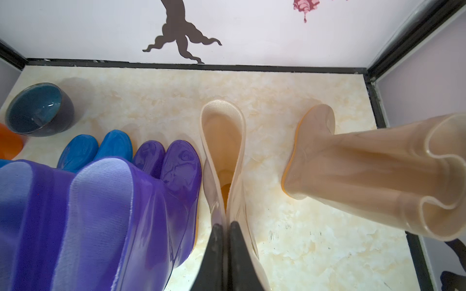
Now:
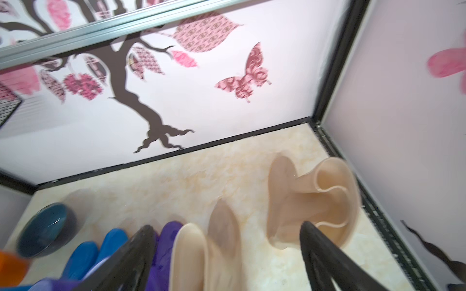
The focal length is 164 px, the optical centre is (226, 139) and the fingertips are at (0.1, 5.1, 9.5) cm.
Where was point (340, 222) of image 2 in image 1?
[449, 203]
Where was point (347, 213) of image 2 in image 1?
[459, 193]
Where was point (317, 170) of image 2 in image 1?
[435, 128]
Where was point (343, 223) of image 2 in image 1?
[452, 206]
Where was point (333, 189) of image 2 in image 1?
[448, 158]
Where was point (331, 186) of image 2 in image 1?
[447, 154]
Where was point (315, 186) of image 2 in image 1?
[425, 147]
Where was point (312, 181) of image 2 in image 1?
[416, 140]
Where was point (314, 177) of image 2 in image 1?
[427, 135]
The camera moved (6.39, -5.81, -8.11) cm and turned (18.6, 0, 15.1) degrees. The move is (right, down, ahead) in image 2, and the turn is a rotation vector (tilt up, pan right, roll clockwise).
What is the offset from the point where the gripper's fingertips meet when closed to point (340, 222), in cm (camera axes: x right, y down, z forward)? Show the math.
Same point in image 1: (449, 203)
Lens distortion: small
Corrected for the turn = (449, 203) rotated by (-18.6, 0, -15.1) degrees = (496, 199)
Disparity in x = 496 − 340 = 156 px
Pixels from centre = 496 − 226 = 270 px
Depth = (focal length × move right − pixels from centre × move ahead) / disparity = (164 × 6.39 − 270 × (-8.11)) / 156 = (1047.96 − (-2189.7)) / 156 = 3237.66 / 156 = 20.8 cm
Right of the camera ≈ 14.5 cm
Down from the camera ≈ 9.8 cm
From the fingertips = (right, down, depth) − fingertips = (14.5, 9.8, 20.8) − (0.1, 5.1, 9.5) = (14.4, 4.7, 11.3) cm
Between the fingers? no
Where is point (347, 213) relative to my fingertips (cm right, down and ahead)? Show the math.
Same point in image 1: (459, 193)
Lens distortion: small
Corrected for the turn = (459, 193) rotated by (-18.6, 0, -15.1) degrees = (498, 185)
Disparity in x = 498 − 347 = 151 px
Pixels from centre = 498 − 226 = 272 px
Depth = (focal length × move right − pixels from centre × move ahead) / disparity = (164 × 6.39 − 272 × (-8.11)) / 151 = (1047.96 − (-2205.92)) / 151 = 3253.88 / 151 = 21.5 cm
Right of the camera ≈ 15.8 cm
Down from the camera ≈ 9.1 cm
From the fingertips = (right, down, depth) − fingertips = (15.8, 9.1, 21.5) − (0.1, 5.1, 9.5) = (15.7, 4.0, 12.0) cm
Between the fingers? no
